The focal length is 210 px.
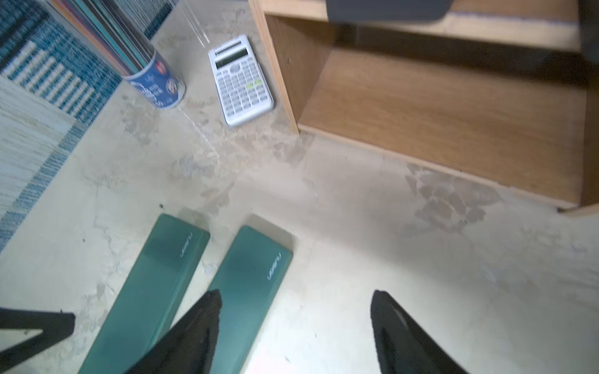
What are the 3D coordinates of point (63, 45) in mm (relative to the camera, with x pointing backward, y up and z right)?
(-389, 245, -432)

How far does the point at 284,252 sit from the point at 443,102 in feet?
0.862

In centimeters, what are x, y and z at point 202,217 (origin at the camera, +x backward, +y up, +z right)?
(-30.0, -4.1, -13.4)

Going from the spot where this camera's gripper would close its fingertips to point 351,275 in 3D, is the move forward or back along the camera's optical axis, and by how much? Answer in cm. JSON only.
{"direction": "forward", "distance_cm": 14.3}

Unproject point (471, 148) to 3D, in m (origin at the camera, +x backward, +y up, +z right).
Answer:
(-0.239, 0.040, 0.201)

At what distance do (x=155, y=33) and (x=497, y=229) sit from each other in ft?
2.275

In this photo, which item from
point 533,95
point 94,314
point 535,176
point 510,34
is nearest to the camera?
point 510,34

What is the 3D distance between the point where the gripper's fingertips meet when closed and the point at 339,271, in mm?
160

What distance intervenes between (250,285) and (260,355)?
0.070 metres

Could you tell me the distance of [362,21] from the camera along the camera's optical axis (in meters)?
0.126

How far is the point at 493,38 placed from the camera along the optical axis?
11.5cm

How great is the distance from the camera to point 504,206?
0.767ft

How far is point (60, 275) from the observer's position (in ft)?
1.023

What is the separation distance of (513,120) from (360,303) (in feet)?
0.859

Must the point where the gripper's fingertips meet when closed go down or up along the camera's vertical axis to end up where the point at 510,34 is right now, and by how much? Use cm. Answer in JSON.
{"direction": "up", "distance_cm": 12.6}

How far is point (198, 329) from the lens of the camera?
7.8 centimetres

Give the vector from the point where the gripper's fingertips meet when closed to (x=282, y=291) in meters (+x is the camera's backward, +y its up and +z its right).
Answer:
(-0.151, -0.064, -0.016)

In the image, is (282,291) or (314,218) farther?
(314,218)

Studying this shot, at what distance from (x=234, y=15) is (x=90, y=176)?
403 millimetres

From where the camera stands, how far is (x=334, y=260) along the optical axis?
24.7cm

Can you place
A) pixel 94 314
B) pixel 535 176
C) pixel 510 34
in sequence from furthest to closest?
1. pixel 94 314
2. pixel 535 176
3. pixel 510 34

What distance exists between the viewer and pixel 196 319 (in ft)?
0.255

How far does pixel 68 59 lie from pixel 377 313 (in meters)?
0.627

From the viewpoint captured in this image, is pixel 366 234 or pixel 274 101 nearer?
pixel 366 234

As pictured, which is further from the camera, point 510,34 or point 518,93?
point 518,93

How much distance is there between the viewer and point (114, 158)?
0.371 meters

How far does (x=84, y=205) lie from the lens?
1.143 ft
